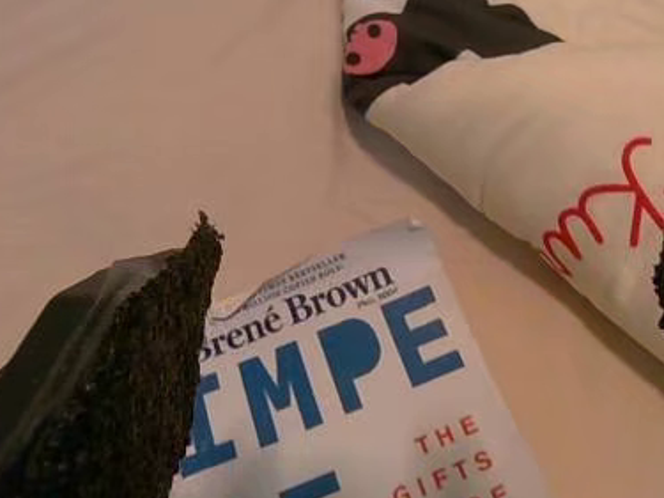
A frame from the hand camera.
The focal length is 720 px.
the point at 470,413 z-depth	0.298 m
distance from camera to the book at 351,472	0.299 m
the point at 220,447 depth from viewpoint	0.313 m
